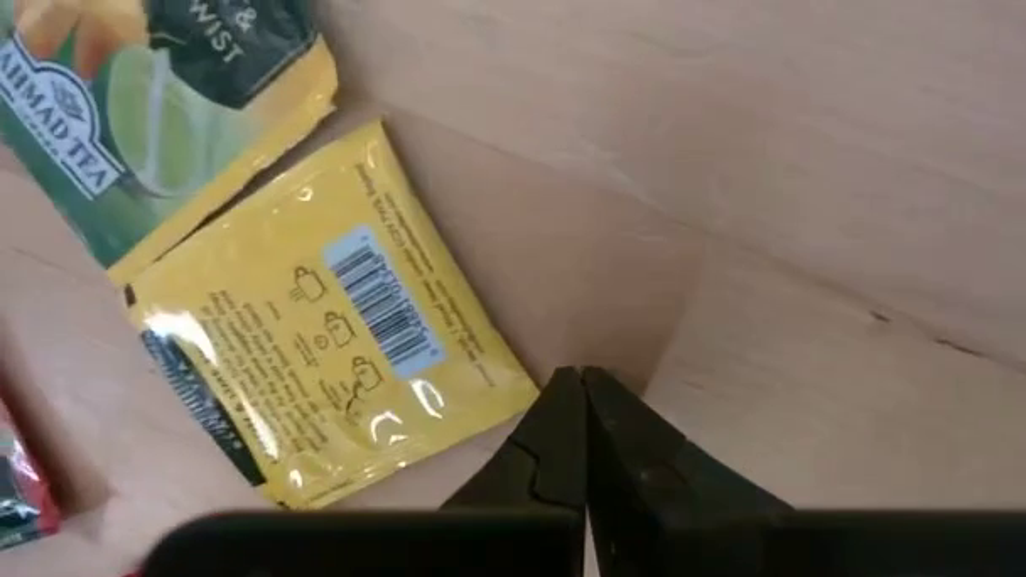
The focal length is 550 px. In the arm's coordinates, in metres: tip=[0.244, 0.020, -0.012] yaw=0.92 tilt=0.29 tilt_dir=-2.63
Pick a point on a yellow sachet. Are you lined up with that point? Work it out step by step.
Yellow sachet: pixel (324, 343)
Where the gripper would land: (590, 394)
Offset right in the picture ≈ -0.055 m
Offset up in the picture ≈ 0.008 m
Picture right, in the arm's axes = (cos(yaw), sin(yaw)) = (cos(0.92), sin(0.92)) = (0.606, 0.796)
Picture up, in the arm's axes = (-sin(yaw), cos(yaw)) = (-0.796, 0.606)
Move = offset right * picture right + offset up * picture up = -0.055 * (0.606, 0.796) + 0.008 * (-0.796, 0.606) = (-0.040, -0.039) m
Target = tip + move = (0.244, 0.020) + (-0.040, -0.039) = (0.204, -0.019) m
Length of the move = sqrt((-0.040)^2 + (-0.039)^2) = 0.056 m
Lined up (within 0.02 m)? 0.056 >= 0.02, so no
